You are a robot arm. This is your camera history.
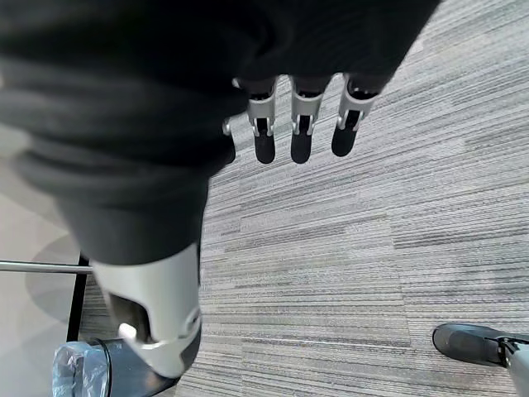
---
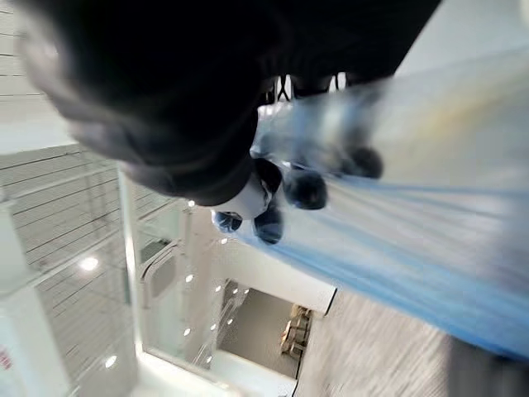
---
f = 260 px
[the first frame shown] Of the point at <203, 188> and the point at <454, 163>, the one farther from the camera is the point at <454, 163>.
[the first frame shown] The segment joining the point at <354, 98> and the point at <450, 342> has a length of fifty-six centimetres.
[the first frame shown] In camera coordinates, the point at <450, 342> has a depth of forty-eight centimetres.
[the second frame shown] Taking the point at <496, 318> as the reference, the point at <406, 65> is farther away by five centimetres.
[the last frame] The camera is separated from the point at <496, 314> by seven centimetres.
